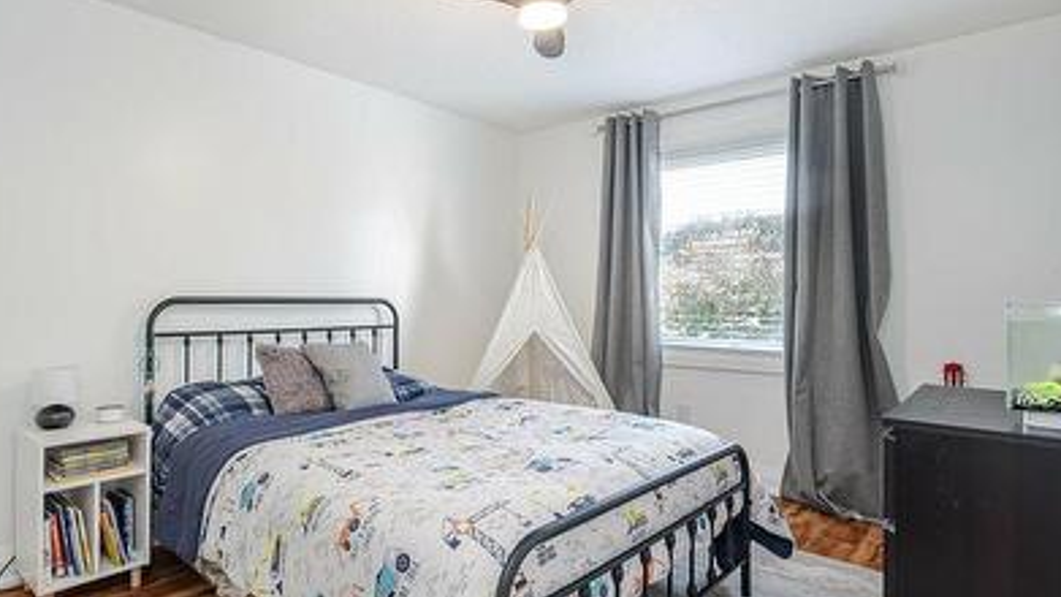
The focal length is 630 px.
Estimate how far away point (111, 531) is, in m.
2.617
